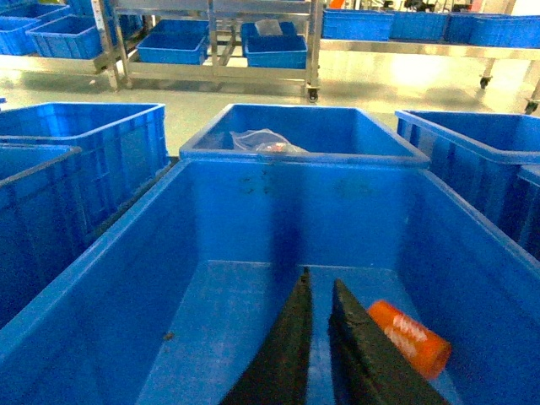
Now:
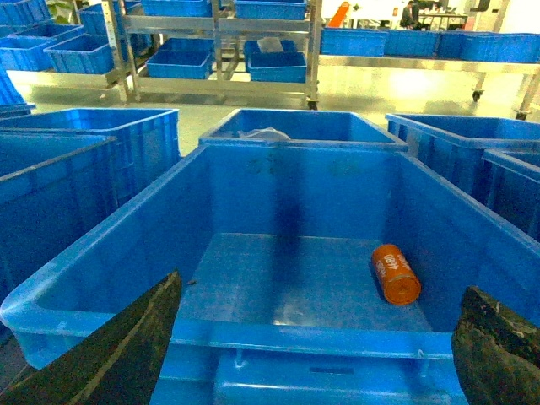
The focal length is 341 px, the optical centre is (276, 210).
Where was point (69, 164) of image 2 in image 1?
[14, 191]
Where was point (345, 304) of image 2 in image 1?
hidden
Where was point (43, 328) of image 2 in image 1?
out of view
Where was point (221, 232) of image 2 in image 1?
[208, 260]
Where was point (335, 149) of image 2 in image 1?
[343, 166]
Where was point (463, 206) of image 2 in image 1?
[523, 271]
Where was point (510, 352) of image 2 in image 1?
on the gripper
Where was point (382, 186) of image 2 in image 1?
[398, 210]
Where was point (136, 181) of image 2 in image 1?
[112, 193]
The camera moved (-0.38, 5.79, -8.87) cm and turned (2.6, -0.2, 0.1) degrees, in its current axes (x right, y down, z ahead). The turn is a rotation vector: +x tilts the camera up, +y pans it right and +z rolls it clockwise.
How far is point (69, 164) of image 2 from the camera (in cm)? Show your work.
Same point in image 1: (14, 191)
Lens distortion: small
Without the rotation = (14, 191) rotated by (-2.6, 0.2, -0.1) degrees = (16, 207)
Parallax in x = 16 - 69 = -53 px
Pixels from centre = 16 - 276 = -260 px
Depth = (focal length · move right - pixels from centre · move ahead) / parallax = (341 · (-0.38) - (-260) · (-8.87)) / (-53) = (-129.58 - 2306.2) / (-53) = -2435.78 / (-53) = 46.0 cm
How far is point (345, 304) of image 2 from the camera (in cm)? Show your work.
Same point in image 1: hidden, so can't triangulate
Depth by eye ≈ 42.8 cm
